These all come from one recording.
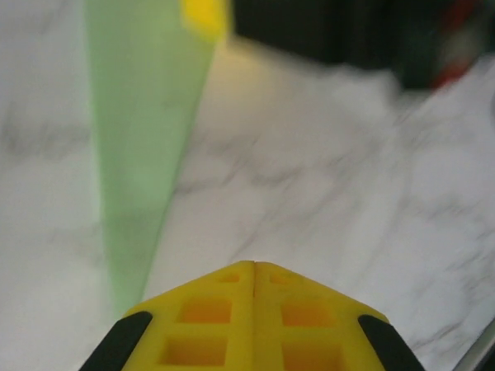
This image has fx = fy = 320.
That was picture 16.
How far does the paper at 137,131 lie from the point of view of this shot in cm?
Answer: approximately 12.6 cm
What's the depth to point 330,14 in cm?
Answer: approximately 8.6 cm
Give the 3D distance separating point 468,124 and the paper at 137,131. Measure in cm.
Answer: approximately 25.3 cm
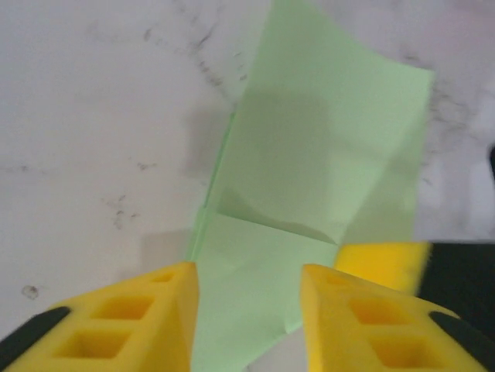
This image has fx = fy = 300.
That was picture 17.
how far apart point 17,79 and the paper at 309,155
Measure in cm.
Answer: approximately 12.2 cm
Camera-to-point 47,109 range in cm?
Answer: approximately 10.2 cm
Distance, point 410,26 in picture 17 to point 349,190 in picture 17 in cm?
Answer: approximately 11.7 cm
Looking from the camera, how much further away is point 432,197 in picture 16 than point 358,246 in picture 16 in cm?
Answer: approximately 3.7 cm
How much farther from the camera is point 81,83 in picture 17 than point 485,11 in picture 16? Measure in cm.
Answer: 3.7 cm
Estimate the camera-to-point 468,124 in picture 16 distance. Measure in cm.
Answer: approximately 25.1 cm
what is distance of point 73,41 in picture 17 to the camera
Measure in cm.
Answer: approximately 10.5 cm
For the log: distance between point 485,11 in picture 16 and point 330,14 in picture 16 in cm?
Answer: approximately 3.5 cm
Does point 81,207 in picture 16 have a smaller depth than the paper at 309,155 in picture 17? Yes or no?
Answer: yes
